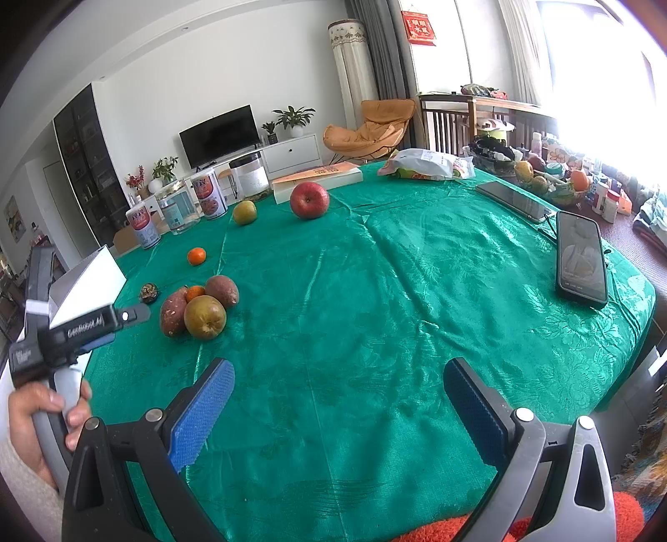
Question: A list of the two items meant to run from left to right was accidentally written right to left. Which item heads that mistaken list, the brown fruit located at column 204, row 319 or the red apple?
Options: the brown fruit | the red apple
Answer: the red apple

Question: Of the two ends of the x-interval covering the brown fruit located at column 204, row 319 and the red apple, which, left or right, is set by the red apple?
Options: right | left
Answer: right

